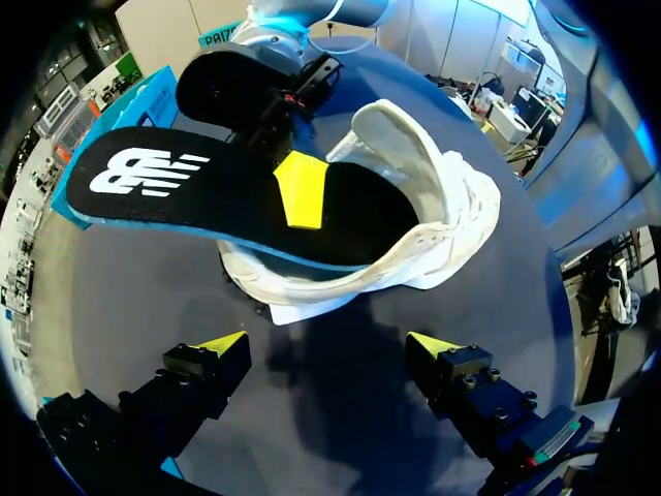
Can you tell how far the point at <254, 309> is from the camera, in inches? 8.3 inches.
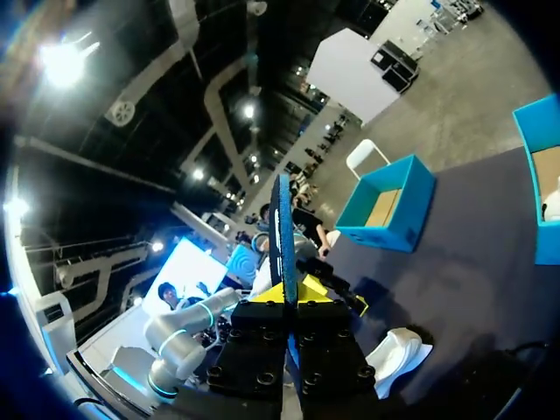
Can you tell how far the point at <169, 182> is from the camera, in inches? 216.1 inches.
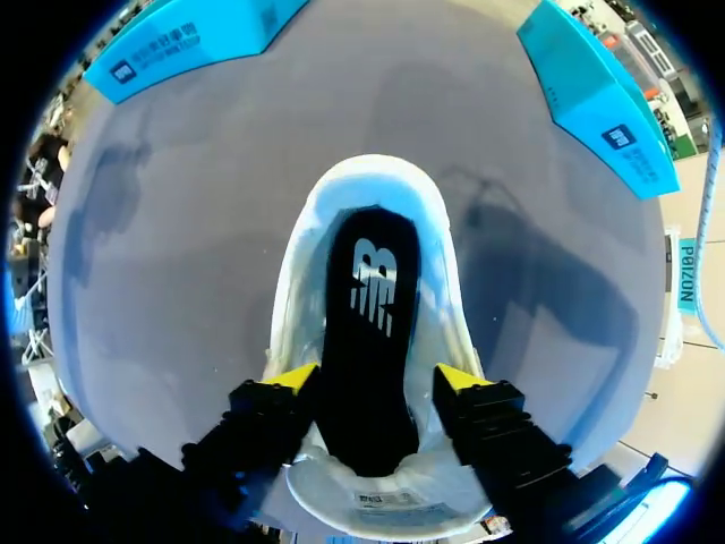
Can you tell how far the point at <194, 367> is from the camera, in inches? 6.6 inches.
